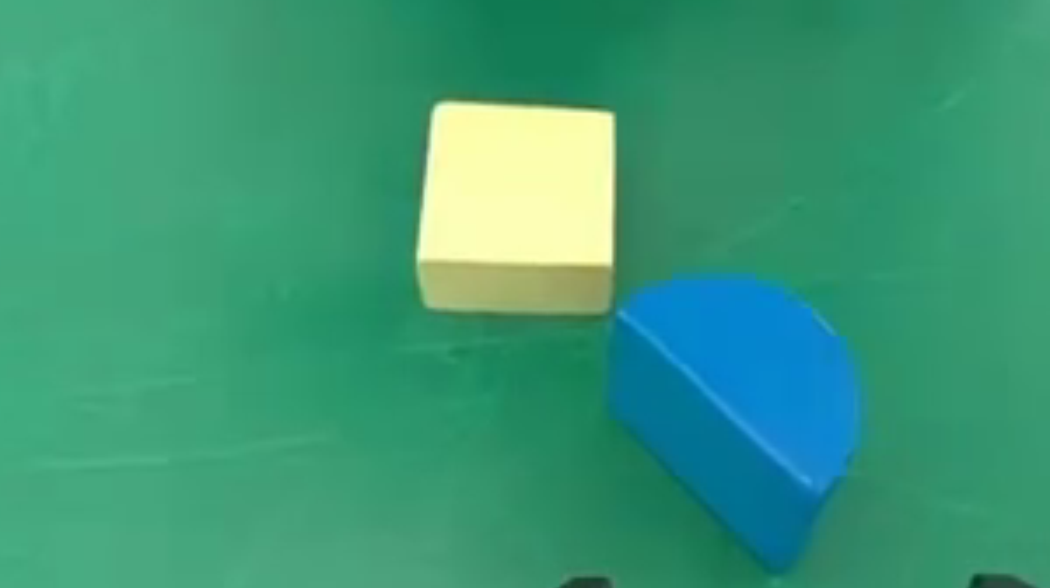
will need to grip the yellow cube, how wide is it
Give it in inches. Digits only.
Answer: 1.2
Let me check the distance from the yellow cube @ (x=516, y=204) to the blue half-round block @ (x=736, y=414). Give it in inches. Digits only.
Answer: 2.2
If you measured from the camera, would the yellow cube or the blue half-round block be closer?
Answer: blue half-round block
